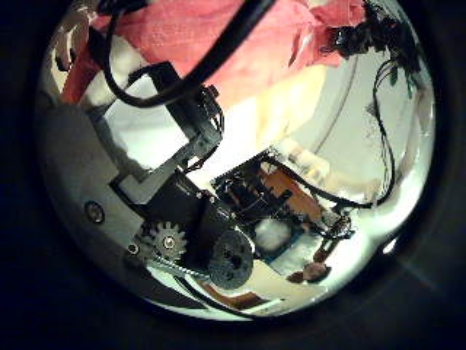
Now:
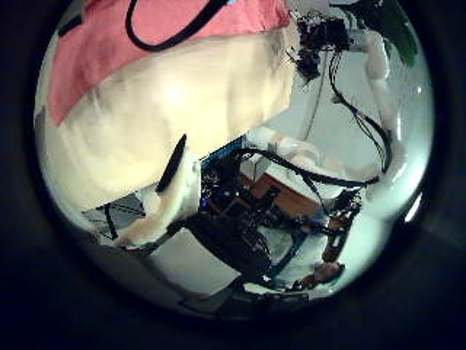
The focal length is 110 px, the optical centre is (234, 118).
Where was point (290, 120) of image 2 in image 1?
[311, 123]
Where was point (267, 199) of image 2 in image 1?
[281, 199]
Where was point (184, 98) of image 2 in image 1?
[235, 130]
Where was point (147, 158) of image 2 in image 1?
[203, 170]
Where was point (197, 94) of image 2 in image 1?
[245, 125]
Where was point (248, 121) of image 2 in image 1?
[276, 136]
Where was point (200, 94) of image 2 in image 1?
[247, 125]
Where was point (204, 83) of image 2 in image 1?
[251, 117]
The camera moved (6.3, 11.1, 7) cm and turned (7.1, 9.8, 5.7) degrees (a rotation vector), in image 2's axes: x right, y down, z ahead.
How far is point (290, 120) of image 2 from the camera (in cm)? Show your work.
In image 1: (311, 123)
Lens distortion: too large to triangulate
Estimated depth ≈ 119.8 cm
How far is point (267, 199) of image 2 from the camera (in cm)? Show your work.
In image 1: (281, 199)
Lens distortion: too large to triangulate
Estimated depth ≈ 25.9 cm
